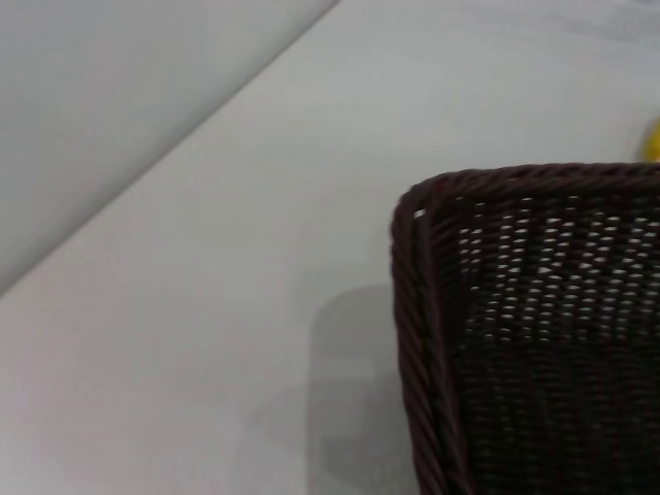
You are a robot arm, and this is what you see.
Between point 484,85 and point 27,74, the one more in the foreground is point 27,74.
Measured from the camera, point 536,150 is 471 millimeters away.
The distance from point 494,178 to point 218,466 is 196 millimeters.
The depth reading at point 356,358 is 354 millimeters.
